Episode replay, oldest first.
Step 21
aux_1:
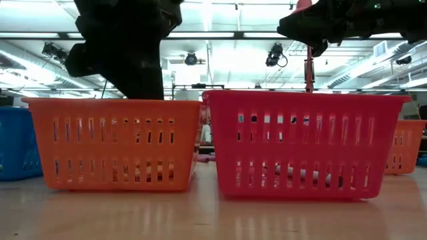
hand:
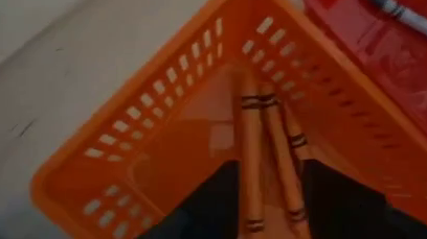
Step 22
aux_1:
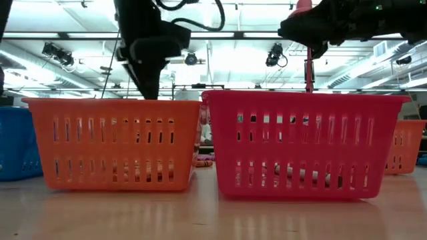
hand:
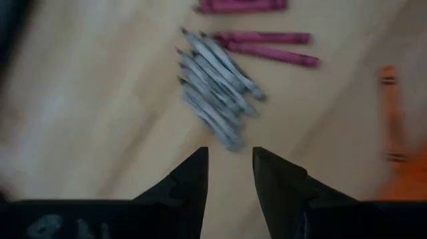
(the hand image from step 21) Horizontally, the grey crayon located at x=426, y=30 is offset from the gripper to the right.
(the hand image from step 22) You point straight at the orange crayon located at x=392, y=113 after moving 13.6 cm right and 0.2 cm up.
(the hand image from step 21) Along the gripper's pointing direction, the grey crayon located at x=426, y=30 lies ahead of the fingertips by 10.5 cm.
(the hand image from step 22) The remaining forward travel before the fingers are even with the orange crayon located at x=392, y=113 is 7.2 cm.
